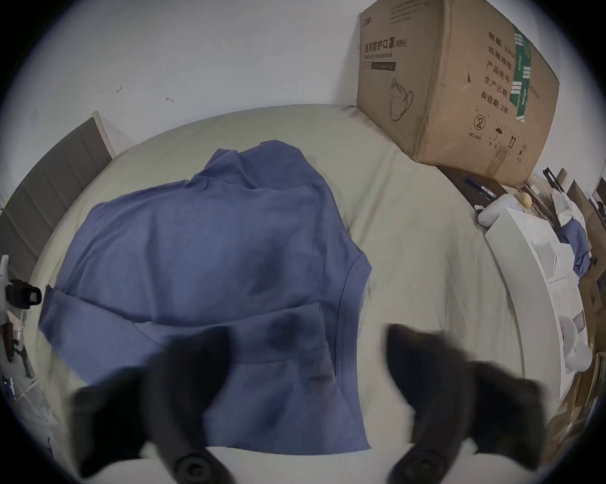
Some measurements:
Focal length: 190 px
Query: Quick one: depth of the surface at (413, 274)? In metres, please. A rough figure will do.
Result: About 0.17 metres.
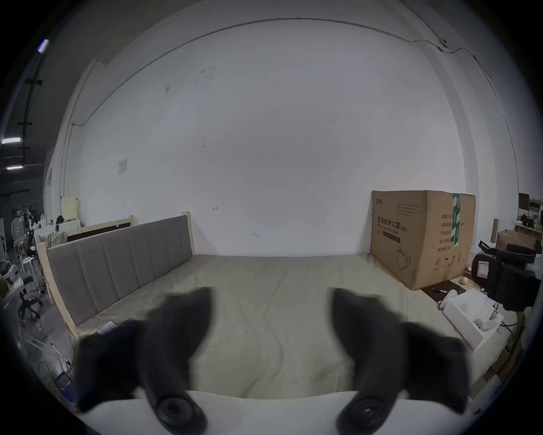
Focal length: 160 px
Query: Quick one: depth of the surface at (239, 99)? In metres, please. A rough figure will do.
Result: About 1.13 metres.
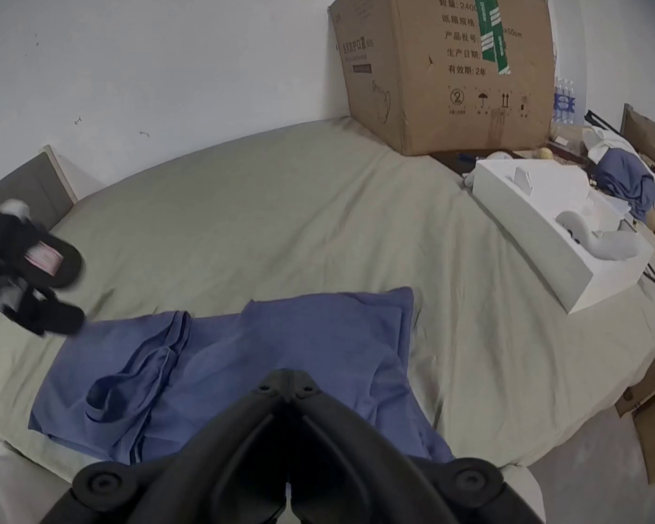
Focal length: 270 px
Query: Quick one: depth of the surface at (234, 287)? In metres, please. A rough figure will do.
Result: About 0.32 metres.
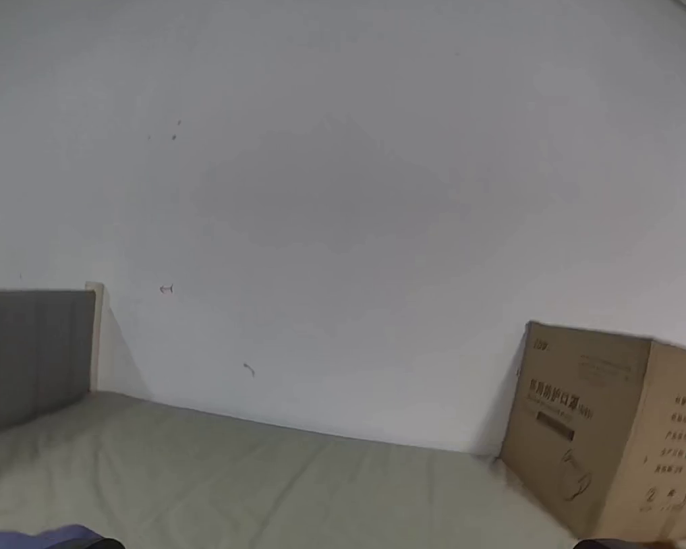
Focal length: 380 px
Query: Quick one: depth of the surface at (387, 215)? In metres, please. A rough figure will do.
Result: About 1.27 metres.
